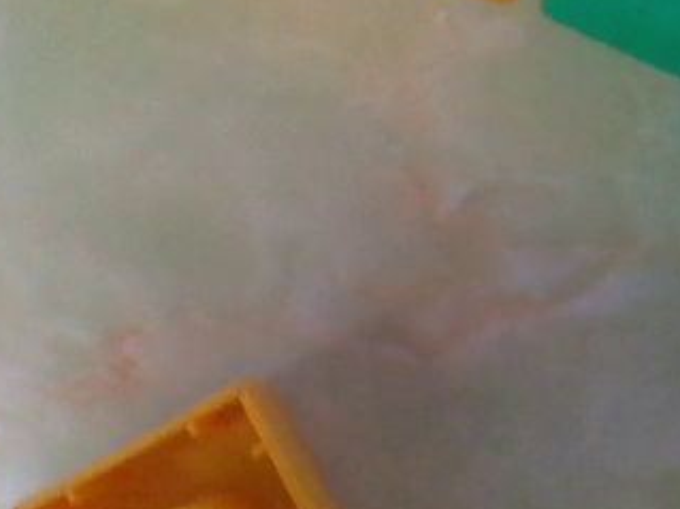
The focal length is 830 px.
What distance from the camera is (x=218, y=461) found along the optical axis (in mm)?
101

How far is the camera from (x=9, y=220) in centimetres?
12.0

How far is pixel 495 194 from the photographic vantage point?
11.8 cm

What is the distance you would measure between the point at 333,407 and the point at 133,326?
0.101ft

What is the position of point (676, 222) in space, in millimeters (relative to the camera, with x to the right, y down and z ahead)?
(46, -4, 116)

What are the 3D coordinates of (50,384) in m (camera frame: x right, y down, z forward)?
(-0.042, 0.019, 0.117)

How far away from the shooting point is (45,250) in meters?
0.119

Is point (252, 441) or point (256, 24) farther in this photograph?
point (256, 24)

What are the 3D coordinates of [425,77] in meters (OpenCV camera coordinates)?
(0.012, -0.024, 0.121)

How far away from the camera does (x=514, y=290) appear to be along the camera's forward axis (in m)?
0.116

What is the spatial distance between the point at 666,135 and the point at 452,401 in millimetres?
47

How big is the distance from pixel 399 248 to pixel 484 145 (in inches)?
0.73

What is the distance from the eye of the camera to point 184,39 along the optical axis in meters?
0.123

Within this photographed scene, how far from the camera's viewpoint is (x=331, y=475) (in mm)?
113

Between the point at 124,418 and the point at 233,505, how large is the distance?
0.027 metres

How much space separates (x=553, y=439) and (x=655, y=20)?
55 mm

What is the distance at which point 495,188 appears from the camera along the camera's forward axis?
4.65 inches

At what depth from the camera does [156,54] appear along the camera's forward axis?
0.123 meters
